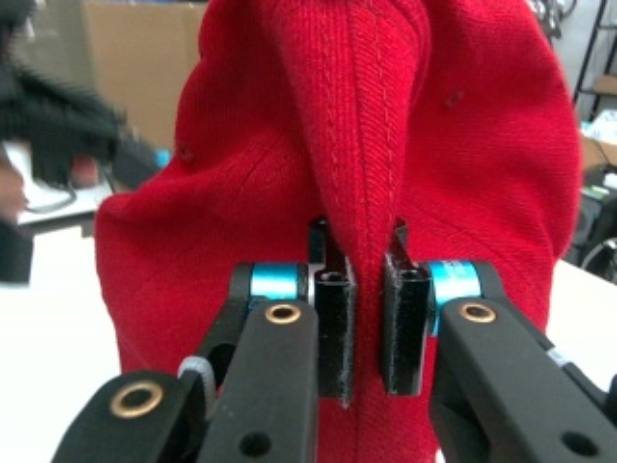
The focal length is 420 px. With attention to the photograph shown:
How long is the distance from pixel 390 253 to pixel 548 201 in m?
0.078

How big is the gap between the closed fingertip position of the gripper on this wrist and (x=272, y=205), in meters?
0.023

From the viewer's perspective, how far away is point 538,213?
0.139 metres

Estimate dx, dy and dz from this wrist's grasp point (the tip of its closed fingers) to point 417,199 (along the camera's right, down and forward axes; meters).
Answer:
(0.026, -0.017, 0.022)

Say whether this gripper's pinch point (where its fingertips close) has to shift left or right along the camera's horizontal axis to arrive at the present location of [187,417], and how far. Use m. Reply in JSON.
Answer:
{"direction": "left", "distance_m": 0.024}

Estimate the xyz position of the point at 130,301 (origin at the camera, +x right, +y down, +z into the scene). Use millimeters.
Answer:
(-56, 22, 131)

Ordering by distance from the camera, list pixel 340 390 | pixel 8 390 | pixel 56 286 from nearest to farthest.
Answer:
pixel 340 390
pixel 8 390
pixel 56 286

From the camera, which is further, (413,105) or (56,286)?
(56,286)

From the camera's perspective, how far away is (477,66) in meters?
0.118

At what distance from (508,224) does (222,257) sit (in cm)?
9.3

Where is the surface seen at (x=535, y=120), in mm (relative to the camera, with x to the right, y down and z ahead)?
(70, -34, 128)

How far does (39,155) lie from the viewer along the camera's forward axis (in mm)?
198

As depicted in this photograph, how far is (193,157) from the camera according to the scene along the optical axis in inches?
5.11

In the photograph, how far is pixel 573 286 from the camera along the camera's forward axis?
415 mm

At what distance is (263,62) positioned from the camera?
10.8 centimetres

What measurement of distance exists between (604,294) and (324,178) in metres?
0.437

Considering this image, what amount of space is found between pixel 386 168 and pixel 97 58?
1.877 m

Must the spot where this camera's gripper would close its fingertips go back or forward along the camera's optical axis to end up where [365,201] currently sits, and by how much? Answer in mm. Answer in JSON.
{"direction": "back", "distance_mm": 22}

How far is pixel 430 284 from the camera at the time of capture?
0.082 meters

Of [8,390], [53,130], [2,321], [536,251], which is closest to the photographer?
[536,251]

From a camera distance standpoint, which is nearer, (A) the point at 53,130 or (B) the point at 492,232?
(B) the point at 492,232

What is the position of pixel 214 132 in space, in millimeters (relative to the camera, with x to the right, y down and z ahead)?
(-28, -30, 125)

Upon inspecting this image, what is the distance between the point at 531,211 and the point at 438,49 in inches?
2.42

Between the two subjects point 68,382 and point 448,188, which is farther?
point 68,382

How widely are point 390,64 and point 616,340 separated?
0.364m

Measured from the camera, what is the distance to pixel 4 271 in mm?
160

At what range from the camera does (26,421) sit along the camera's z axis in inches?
11.06
